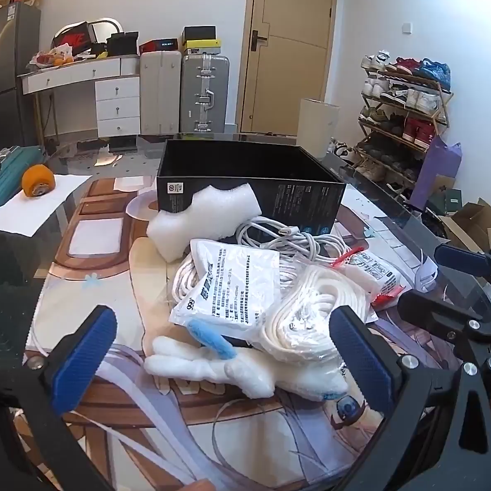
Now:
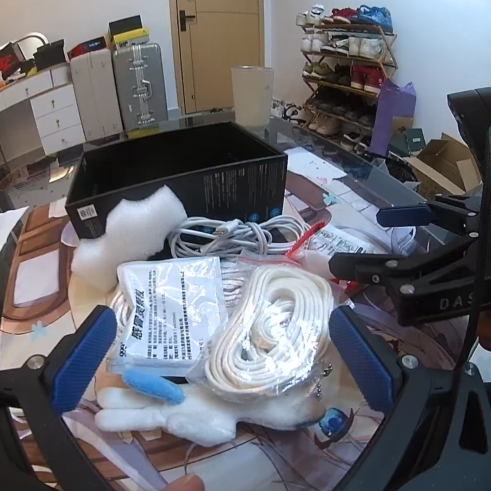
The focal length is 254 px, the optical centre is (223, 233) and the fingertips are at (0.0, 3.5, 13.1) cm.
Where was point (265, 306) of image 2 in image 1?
[314, 294]
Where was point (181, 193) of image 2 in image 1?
[258, 193]
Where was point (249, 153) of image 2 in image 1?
[310, 177]
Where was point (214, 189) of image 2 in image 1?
[283, 198]
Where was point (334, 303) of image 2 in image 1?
[366, 306]
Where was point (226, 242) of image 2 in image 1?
[284, 244]
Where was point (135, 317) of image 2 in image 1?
[206, 281]
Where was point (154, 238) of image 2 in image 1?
[229, 224]
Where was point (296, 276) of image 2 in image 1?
[339, 279]
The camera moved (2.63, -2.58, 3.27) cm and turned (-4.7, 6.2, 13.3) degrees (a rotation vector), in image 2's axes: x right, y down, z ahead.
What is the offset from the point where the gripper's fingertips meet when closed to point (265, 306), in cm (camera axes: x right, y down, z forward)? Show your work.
Match in image 1: (314, 294)
Lens distortion: small
Corrected for the turn = (314, 294) rotated by (4.7, -6.2, -13.3) degrees = (292, 253)
Disparity in y = 253 - 306 = -53 px
Pixels from centre = 253 - 233 = 20 px
Depth = (focal length · move down - pixels from centre · move ahead) / disparity = (254 · (-2.58) - 20 · 3.27) / (-53) = (-655.32 - 65.4) / (-53) = -720.72 / (-53) = 13.6 cm
Right of the camera ≈ 2.3 cm
Down from the camera ≈ 4.1 cm
Offset = (right, down, depth) - fingertips = (2.3, 4.1, 13.6) - (0.0, 3.5, 13.1) = (2.3, 0.6, 0.5) cm
Would the fingertips close on that exact spot? maybe
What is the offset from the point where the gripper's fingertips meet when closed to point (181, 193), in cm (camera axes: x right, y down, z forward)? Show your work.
Match in image 1: (258, 193)
Lens distortion: small
Corrected for the turn = (258, 193) rotated by (4.7, -6.2, -13.3) degrees = (218, 168)
Disparity in x = 218 - 181 = 37 px
Pixels from centre = 218 - 223 = -5 px
Depth = (focal length · move right - pixels from centre · move ahead) / disparity = (254 · 2.63 - (-5) · 3.27) / 37 = (668.02 - (-16.35)) / 37 = 684.37 / 37 = 18.5 cm
Right of the camera = (x - centre x) · depth / focal length = (181 - 223) · 18.5 / 254 = -3.1 cm
Down from the camera = (y - centre y) · depth / focal length = (193 - 233) · 18.5 / 254 = -2.9 cm
Offset = (right, down, depth) - fingertips = (-3.1, -2.9, 18.5) - (0.0, 3.5, 13.1) = (-3.1, -6.4, 5.4) cm
Would the fingertips close on that exact spot? no
